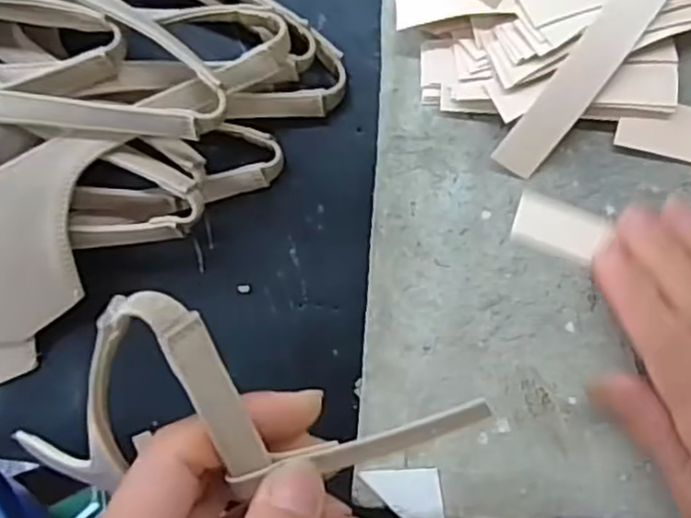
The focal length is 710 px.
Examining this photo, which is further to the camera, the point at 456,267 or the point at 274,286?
the point at 274,286

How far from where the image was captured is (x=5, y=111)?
0.28 meters

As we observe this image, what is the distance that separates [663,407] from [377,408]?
10.3 cm

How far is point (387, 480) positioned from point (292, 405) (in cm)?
7.4

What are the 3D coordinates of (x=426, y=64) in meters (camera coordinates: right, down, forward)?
(0.031, -0.073, 0.270)

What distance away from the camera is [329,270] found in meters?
0.30

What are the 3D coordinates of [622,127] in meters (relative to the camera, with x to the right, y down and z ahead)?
(0.103, -0.049, 0.255)

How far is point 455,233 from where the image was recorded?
265 millimetres

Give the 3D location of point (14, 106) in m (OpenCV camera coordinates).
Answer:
(-0.114, -0.053, 0.274)

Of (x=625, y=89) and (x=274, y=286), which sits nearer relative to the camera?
(x=625, y=89)

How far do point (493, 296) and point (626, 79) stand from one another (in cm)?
9.2

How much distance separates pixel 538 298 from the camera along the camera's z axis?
0.847 feet

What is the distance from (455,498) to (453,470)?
0.034 feet

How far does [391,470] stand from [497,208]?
0.11 m

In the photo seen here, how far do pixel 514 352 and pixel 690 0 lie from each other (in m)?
0.14

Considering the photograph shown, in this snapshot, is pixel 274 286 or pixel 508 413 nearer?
pixel 508 413

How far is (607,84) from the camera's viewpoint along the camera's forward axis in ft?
0.81

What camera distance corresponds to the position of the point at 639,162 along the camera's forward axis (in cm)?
25.7

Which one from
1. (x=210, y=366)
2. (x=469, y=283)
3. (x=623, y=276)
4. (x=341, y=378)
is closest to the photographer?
(x=210, y=366)

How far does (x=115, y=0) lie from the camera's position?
0.28 meters

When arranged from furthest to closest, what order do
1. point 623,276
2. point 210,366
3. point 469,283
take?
point 469,283 > point 623,276 > point 210,366

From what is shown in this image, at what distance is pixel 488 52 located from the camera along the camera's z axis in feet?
0.84

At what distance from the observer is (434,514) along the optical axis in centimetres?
25.6
